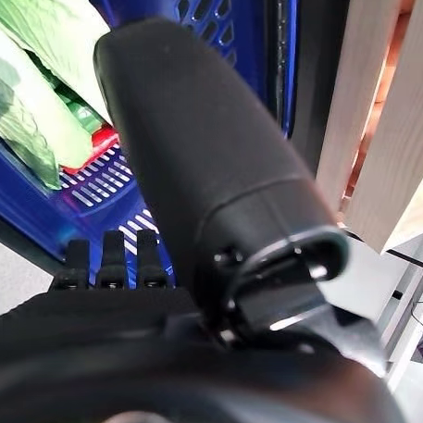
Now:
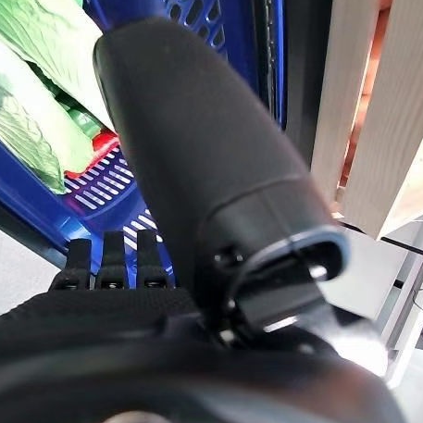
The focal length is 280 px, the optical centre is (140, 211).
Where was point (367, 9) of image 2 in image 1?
[387, 12]
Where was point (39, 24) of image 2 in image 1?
[38, 10]
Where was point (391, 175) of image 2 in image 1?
[399, 188]
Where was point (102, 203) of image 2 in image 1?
[99, 200]
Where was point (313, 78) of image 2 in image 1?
[324, 82]
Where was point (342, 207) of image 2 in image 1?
[346, 218]
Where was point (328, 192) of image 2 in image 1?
[331, 200]
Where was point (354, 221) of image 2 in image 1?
[358, 232]
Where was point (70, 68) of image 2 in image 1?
[70, 58]
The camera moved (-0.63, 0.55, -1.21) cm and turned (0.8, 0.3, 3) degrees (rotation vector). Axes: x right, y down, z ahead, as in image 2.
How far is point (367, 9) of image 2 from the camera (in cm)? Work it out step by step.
Match in image 1: (387, 12)
Lens distortion: too large to triangulate
Estimated depth ≈ 24.1 cm
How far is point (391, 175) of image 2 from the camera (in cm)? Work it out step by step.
Match in image 1: (399, 188)
Lens distortion: small
Corrected for the turn = (399, 188) rotated by (-0.8, -0.3, -3) degrees = (394, 179)
Shift in y = 179 - 175 = 4 px, too small to triangulate
Estimated depth ≈ 30.9 cm
